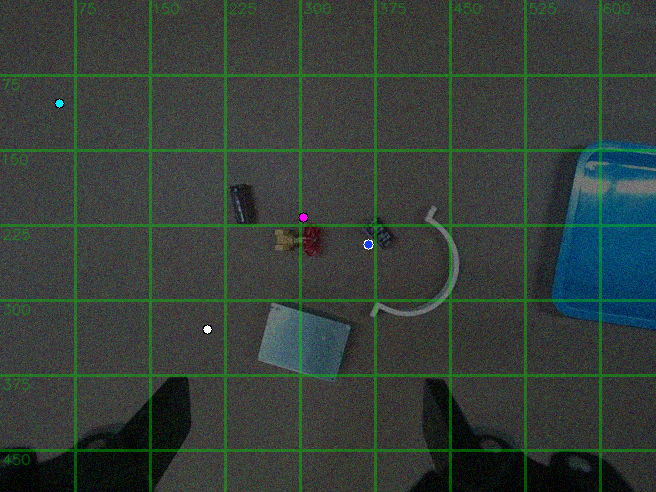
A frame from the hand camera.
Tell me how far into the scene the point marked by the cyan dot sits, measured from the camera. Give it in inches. 26.2 in.
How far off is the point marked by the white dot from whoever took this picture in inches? 26.7 in.
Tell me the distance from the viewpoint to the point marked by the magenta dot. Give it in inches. 25.5 in.
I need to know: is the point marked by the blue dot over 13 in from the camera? Yes.
